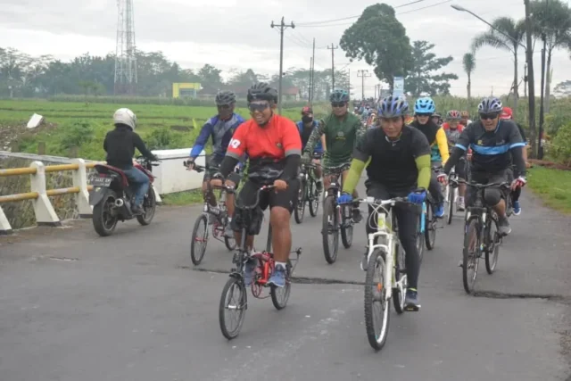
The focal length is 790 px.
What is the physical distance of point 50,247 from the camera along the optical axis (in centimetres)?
1035

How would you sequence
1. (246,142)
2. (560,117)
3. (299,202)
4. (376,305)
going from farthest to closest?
(560,117), (299,202), (246,142), (376,305)

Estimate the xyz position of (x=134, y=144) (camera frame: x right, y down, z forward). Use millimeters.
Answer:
(-2236, -673, 11711)

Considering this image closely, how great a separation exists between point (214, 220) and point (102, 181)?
2.35m

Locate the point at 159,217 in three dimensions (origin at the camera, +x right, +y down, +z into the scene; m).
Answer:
(-2.18, 0.46, 13.70)

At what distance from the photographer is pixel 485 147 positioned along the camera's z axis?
9.01 m

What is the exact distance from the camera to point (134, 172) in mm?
11812

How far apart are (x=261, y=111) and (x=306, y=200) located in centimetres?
690

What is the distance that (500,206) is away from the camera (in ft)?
29.0

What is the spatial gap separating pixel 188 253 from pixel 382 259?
4519 millimetres

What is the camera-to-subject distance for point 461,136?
9.00 meters

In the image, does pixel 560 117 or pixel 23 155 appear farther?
pixel 560 117

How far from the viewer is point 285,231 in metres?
6.70

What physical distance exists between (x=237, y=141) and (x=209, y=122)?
3443 mm

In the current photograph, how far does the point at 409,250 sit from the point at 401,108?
1.17 metres

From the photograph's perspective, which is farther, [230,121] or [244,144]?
[230,121]

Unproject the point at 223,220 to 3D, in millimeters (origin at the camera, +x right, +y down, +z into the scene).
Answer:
(-766, 375, 9781)

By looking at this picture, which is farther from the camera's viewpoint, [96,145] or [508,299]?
[96,145]

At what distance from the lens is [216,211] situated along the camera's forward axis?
31.5ft

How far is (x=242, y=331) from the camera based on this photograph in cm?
638

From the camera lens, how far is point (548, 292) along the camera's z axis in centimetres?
799

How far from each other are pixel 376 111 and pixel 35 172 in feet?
23.0

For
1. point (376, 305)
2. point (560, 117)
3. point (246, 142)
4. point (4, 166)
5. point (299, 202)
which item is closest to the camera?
point (376, 305)
